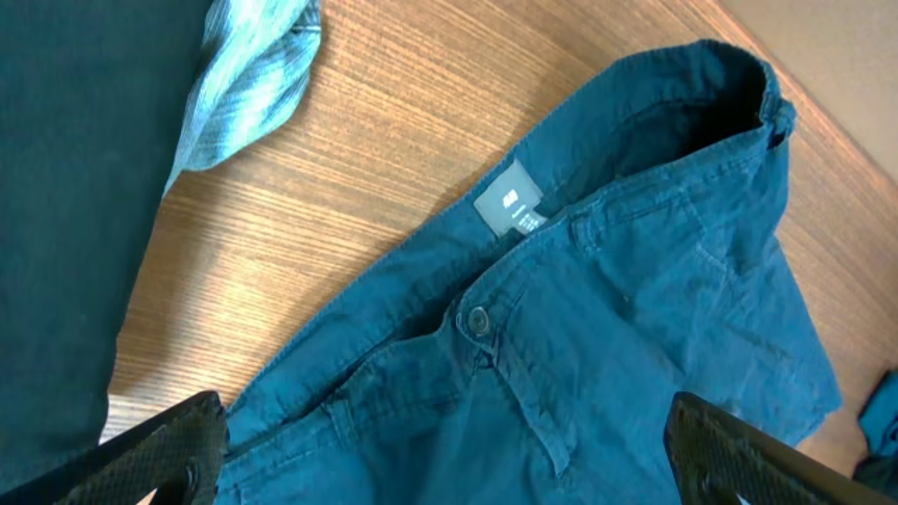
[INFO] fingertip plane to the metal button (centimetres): 12.9
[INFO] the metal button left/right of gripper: right
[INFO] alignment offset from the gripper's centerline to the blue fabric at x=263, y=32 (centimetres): 7.1 left; 7.2 up
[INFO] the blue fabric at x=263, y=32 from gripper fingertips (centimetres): 16.0
